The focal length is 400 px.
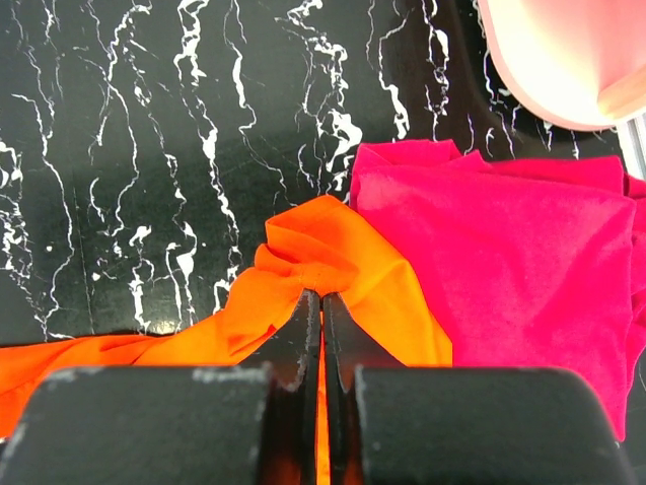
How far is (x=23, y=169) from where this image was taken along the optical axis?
0.356 metres

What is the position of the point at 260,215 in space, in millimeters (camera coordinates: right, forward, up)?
(-56, 359, 24)

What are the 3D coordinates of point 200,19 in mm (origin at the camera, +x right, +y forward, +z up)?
(-116, 375, 210)

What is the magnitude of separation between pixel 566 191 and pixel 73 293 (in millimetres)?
412

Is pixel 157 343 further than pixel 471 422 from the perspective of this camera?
Yes

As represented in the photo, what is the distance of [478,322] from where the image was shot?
0.297m

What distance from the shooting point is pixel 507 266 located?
29.8 centimetres

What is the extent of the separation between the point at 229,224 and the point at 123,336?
0.129 meters

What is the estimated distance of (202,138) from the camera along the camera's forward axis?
36.4 cm

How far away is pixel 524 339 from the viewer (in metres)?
0.305

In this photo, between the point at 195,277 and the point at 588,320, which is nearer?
the point at 588,320

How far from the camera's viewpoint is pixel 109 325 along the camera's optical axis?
1.134 ft

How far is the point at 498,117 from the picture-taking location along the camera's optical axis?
1.227 feet

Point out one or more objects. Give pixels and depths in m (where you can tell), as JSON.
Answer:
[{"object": "magenta t-shirt", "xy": [504, 253], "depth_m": 0.296}, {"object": "orange t-shirt", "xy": [323, 268]}]

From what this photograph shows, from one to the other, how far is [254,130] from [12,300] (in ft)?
0.852

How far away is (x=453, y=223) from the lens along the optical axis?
0.288m

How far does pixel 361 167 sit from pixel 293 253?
0.436 feet

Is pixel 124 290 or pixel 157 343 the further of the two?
pixel 124 290
